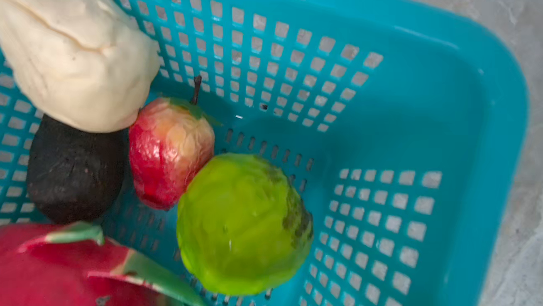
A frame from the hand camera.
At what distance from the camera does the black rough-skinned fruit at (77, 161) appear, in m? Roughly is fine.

0.17m.

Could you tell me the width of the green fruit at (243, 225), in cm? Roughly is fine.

7cm.

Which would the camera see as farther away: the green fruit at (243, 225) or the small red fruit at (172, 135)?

The small red fruit.

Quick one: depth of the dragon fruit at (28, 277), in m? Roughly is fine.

0.13m.

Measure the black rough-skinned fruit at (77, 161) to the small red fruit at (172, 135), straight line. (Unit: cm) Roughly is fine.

6cm.

